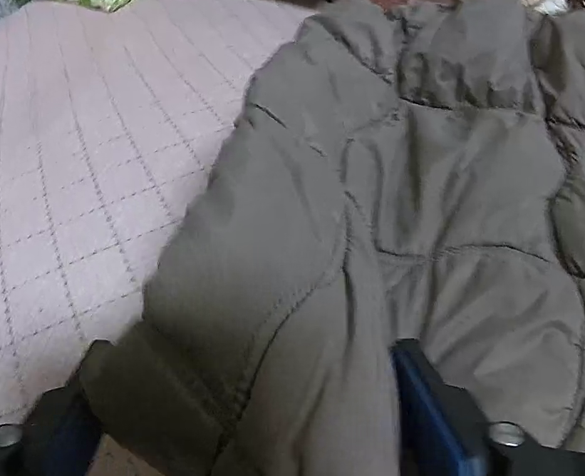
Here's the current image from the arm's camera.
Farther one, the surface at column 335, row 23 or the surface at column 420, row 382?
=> The surface at column 335, row 23
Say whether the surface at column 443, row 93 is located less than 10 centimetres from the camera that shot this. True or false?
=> False
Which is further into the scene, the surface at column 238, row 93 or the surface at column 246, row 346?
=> The surface at column 238, row 93
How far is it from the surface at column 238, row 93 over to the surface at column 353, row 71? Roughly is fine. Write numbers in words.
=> Nineteen centimetres
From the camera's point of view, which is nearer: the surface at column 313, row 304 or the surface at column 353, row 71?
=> The surface at column 313, row 304
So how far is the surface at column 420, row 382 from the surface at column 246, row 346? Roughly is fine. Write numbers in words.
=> Four centimetres
